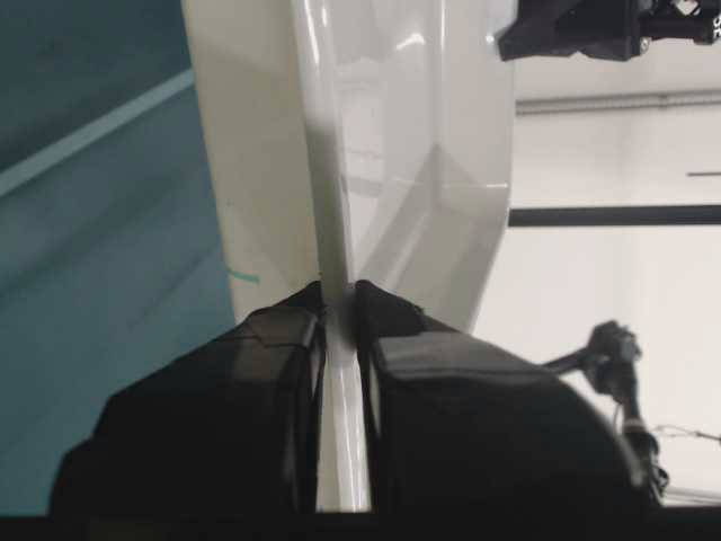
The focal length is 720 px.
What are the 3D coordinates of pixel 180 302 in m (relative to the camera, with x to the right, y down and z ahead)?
(-0.141, 0.031, 0.608)

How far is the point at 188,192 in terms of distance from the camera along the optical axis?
24.09 inches

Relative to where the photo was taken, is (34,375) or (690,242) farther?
(690,242)

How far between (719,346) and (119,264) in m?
1.171

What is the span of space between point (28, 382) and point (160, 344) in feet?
0.450

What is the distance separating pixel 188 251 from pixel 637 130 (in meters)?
0.873

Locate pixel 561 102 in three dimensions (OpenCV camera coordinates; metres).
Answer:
(0.362, -0.277, 1.210)

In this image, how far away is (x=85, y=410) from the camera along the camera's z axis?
504mm

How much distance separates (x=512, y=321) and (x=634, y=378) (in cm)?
58.8

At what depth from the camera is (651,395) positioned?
1397 mm

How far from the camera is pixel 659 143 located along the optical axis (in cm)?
118.9

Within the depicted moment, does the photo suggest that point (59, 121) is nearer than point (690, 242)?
Yes

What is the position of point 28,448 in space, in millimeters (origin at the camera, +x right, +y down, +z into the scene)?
(-205, 117, 458)

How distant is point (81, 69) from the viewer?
1.605 feet

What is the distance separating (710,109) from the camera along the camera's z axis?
114.4 centimetres

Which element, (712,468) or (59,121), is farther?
(712,468)

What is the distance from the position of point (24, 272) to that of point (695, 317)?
1.206 metres

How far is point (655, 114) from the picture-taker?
46.18 inches

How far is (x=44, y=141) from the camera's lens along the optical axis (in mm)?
461

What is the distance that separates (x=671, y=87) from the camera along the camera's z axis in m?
1.141

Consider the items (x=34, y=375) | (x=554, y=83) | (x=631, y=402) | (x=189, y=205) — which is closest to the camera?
(x=34, y=375)

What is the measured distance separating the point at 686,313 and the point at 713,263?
109mm

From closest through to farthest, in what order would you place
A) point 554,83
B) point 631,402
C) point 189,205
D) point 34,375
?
point 34,375 → point 189,205 → point 631,402 → point 554,83
